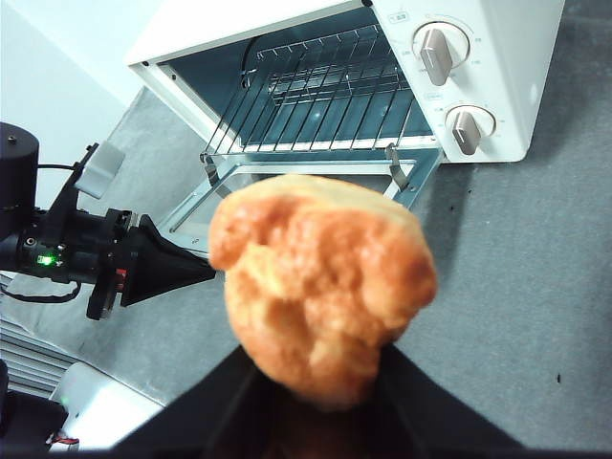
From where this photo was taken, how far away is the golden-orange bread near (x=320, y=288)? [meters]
0.082 m
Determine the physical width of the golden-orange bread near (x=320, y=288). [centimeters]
4.5 cm
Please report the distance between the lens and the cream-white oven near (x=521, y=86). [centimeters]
31.2 cm
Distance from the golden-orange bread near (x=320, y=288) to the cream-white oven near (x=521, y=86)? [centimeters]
29.6 cm
